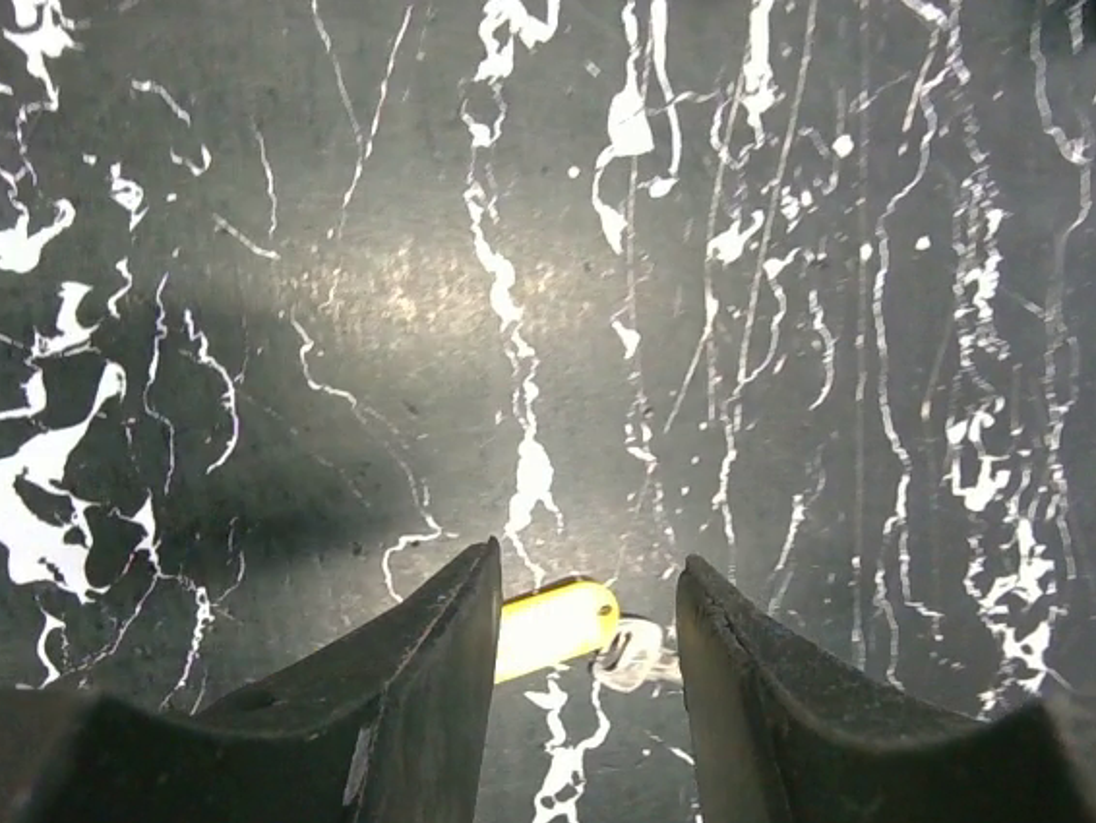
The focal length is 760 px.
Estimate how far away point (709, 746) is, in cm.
10.2
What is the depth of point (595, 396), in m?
0.231
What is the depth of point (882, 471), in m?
0.281
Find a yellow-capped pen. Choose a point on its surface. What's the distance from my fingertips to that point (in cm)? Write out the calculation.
Where the fingertips would meet: pixel (580, 566), depth ≈ 14.9 cm
Yellow-capped pen: pixel (558, 624), depth ≈ 23.3 cm
Ahead = object depth − fingertip depth = 23.3 − 14.9 = 8.4 cm
Right of the fingertips ≈ -0.8 cm
Down from the fingertips ≈ 2.8 cm
Distance = √(ahead² + right² + down²) = √(8.4² + (-0.8)² + 2.8²) = 8.9 cm
